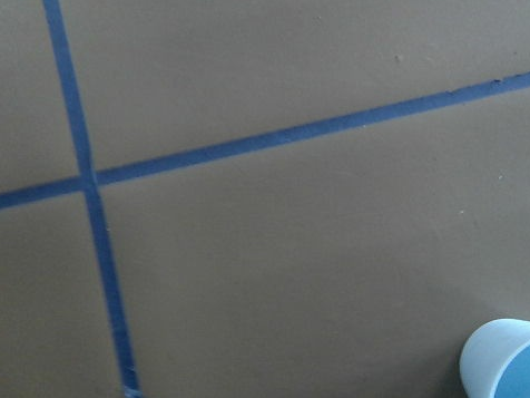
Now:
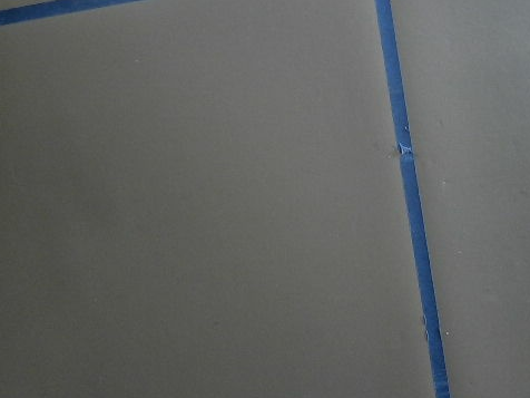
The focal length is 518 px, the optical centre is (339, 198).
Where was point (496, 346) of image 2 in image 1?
out of view
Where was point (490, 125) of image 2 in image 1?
[228, 359]
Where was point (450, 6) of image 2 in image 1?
[174, 232]
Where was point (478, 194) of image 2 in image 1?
out of view
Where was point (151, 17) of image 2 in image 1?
out of view
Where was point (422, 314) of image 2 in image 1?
out of view
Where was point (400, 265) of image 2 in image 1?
out of view
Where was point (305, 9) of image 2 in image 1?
[14, 246]
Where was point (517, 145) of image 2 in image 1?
[259, 379]
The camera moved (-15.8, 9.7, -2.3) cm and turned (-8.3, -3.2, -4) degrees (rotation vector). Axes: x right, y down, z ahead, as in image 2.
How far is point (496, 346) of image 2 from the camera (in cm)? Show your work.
Same point in image 1: out of view, so can't triangulate
Depth by eye ≈ 36.5 cm
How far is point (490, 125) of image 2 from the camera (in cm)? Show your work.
Same point in image 1: (228, 359)
Lens distortion: small
Without the rotation = (228, 359) rotated by (8.3, 3.2, 4) degrees = (253, 272)
Parallax in x = 253 - 490 = -237 px
Pixels from centre = 253 - 339 = -86 px
Depth = (focal length · move right - pixels from centre · move ahead) / parallax = (518 · (-15.8) - (-86) · (-2.3)) / (-237) = (-8184.4 - 197.8) / (-237) = -8382.2 / (-237) = 35.4 cm
